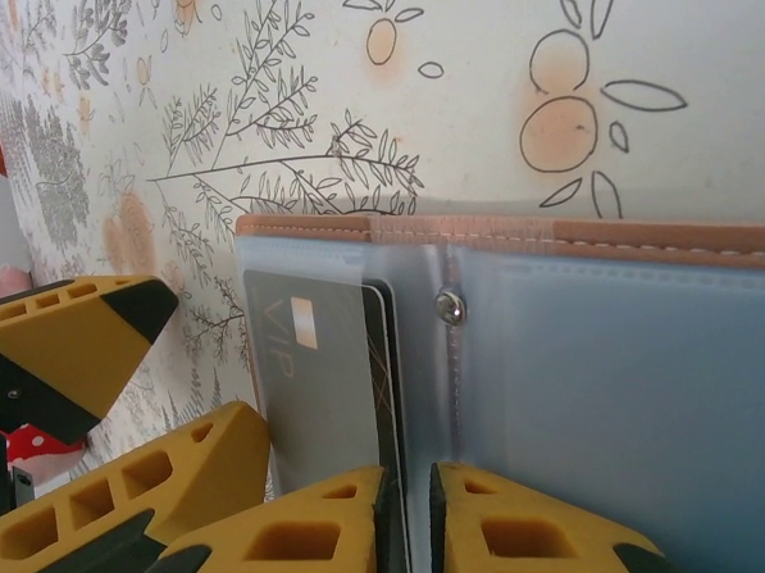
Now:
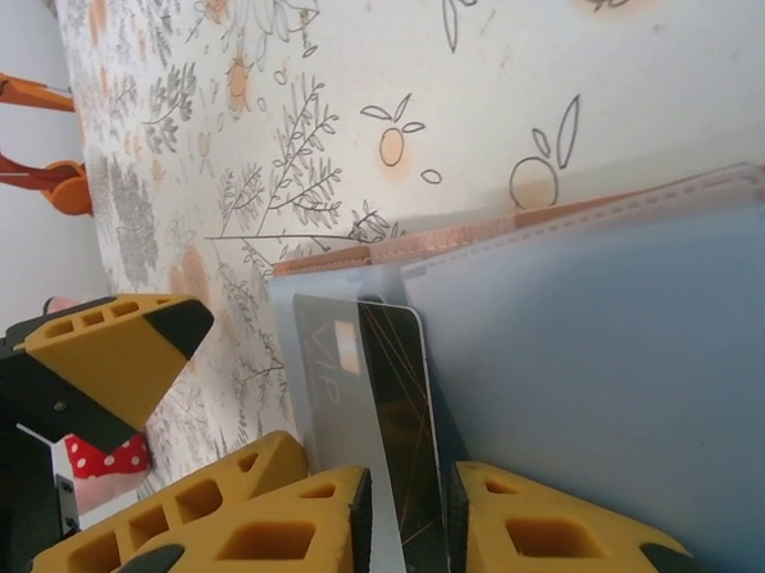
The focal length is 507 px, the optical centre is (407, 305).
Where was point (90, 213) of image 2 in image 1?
[2, 171]
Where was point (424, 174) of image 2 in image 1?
[422, 69]
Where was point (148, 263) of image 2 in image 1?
[76, 219]
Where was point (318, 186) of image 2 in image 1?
[288, 100]
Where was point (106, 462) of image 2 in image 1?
[35, 442]
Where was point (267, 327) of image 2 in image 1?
[224, 272]
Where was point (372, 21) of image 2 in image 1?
out of view
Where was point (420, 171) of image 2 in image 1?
[417, 65]
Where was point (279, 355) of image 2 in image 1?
[240, 302]
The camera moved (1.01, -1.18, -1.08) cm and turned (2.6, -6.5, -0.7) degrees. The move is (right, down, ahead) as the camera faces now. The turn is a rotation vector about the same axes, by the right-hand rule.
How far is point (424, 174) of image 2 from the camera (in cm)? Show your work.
In image 1: (422, 69)
Lens distortion: small
With the camera's turn undone = (422, 69) rotated by (-2.6, 6.5, 0.7) degrees = (482, 95)
Parallax in y = 95 − 174 = -79 px
Pixels from centre = 95 − 305 = -210 px
Depth = (focal length × move down − pixels from centre × move ahead) ÷ parallax = (507 × (-1.18) − (-210) × (-1.08)) ÷ (-79) = (-598.26 − 226.8) ÷ (-79) = -825.06 ÷ (-79) = 10.4 cm
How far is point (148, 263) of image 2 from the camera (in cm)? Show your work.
In image 1: (76, 219)
Lens distortion: small
With the camera's turn undone = (76, 219) rotated by (-2.6, 6.5, 0.7) degrees = (155, 244)
Parallax in y = 244 − 263 = -19 px
Pixels from centre = 244 − 305 = -61 px
Depth = (focal length × move down − pixels from centre × move ahead) ÷ parallax = (507 × (-1.18) − (-61) × (-1.08)) ÷ (-19) = (-598.26 − 65.88) ÷ (-19) = -664.14 ÷ (-19) = 35.0 cm
